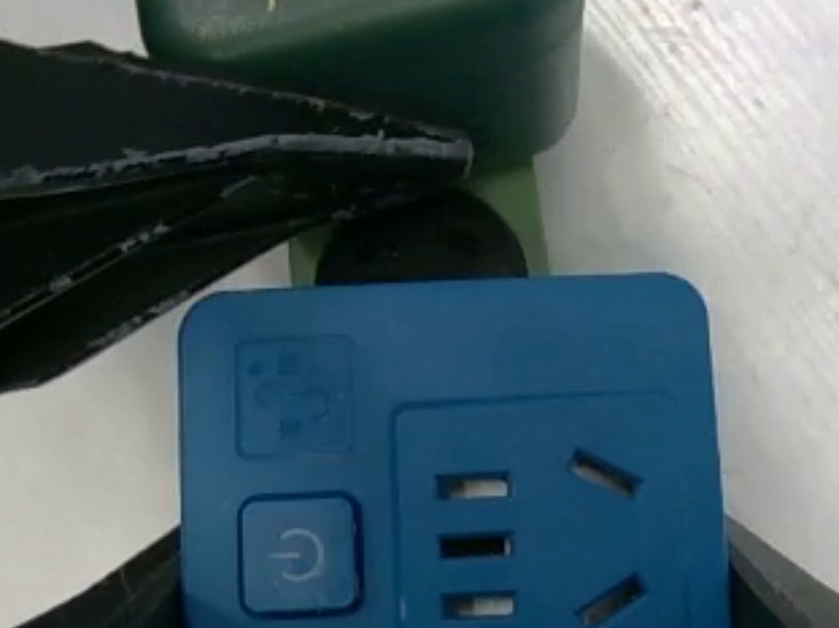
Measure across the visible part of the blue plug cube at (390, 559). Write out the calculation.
Physical span: about 5.7 cm
Edges: (185, 569), (724, 543)
Span in the image = sqrt((724 - 185)^2 + (569 - 543)^2) = 540 px
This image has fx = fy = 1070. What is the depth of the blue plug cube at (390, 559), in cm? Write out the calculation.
Distance from the camera = focal length * physical span / span in the image = 1070 * 5.7 / 540 = 11.3 cm
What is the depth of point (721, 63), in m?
0.211
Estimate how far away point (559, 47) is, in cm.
14.1
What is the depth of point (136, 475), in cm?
24.6
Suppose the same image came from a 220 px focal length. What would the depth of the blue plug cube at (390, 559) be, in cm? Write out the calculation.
Distance from the camera = focal length * physical span / span in the image = 220 * 5.7 / 540 = 2.3 cm
